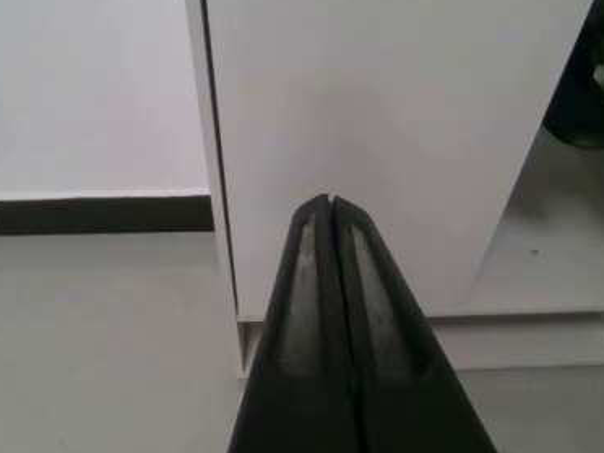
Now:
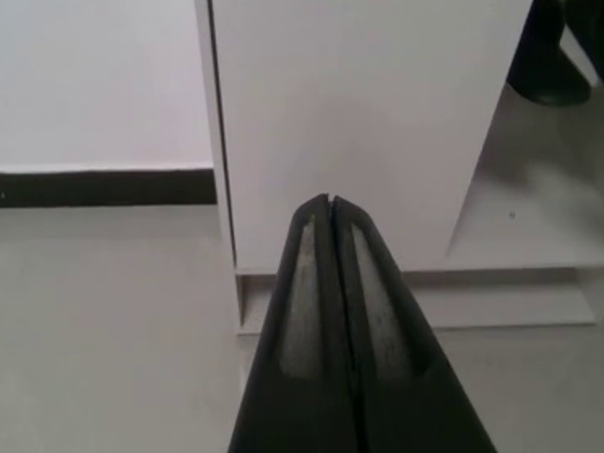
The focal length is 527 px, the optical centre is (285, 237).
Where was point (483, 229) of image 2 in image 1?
[504, 269]
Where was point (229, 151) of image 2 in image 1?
[227, 200]
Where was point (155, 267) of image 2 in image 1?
[150, 302]
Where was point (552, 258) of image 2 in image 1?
[580, 303]
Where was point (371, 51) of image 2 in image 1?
[388, 93]
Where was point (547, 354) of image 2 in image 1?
[571, 400]
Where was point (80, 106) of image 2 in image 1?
[69, 131]
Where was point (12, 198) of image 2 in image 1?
out of view
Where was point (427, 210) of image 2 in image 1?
[447, 257]
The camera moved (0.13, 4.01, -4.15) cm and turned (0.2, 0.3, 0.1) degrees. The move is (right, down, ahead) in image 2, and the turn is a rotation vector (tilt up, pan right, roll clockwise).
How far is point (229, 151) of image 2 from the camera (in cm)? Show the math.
Same point in image 1: (227, 200)
Lens distortion: small
Without the rotation = (227, 200) rotated by (-0.2, -0.3, -0.1) degrees = (224, 202)
Shift in y = 202 - 151 = 51 px
Pixels from centre = 202 - 237 = -35 px
Depth = (focal length · move down - pixels from centre · move ahead) / shift = (527 · 4.01 - (-35) · (-4.15)) / 51 = (2113.27 - 145.25) / 51 = 1968.02 / 51 = 38.6 cm
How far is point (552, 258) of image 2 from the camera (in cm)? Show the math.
Same point in image 1: (580, 303)
Lens distortion: small
Without the rotation = (580, 303) rotated by (-0.2, -0.3, -0.1) degrees = (577, 304)
Shift in y = 304 - 258 = 46 px
Pixels from centre = 304 - 237 = 67 px
Depth = (focal length · move down - pixels from centre · move ahead) / shift = (527 · 4.01 - 67 · (-4.15)) / 46 = (2113.27 - (-278.05)) / 46 = 2391.32 / 46 = 52.0 cm
